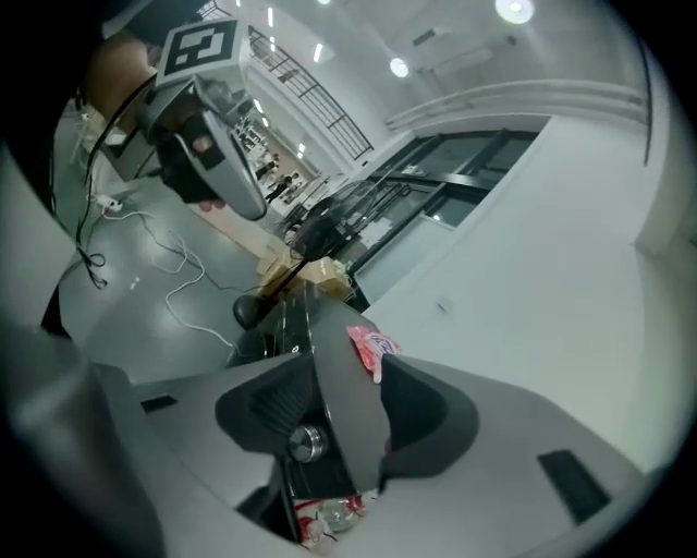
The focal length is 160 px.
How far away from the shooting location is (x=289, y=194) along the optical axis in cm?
486.1

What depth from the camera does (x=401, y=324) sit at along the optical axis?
104.6 centimetres

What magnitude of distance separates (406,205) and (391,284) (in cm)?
140.0

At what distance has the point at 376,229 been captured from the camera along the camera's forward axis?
2462 mm

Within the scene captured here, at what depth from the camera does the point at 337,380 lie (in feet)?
0.996

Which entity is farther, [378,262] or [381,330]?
[378,262]

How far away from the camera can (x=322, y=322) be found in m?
0.451

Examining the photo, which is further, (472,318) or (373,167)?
(373,167)

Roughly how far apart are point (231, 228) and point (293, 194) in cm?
367.5

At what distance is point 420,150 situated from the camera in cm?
313.8

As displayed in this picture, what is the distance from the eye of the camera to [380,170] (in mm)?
3960

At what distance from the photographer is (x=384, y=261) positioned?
1.988 meters

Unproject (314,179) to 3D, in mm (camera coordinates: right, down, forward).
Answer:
(-1223, -3369, 5215)

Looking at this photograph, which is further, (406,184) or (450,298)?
(406,184)

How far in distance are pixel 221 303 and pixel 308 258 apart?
31.14 inches

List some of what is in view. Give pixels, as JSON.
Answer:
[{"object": "dial", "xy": [306, 443]}]

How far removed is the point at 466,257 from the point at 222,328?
1.770 meters

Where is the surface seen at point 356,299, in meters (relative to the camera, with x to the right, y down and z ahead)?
(0.092, 0.290, 1.940)
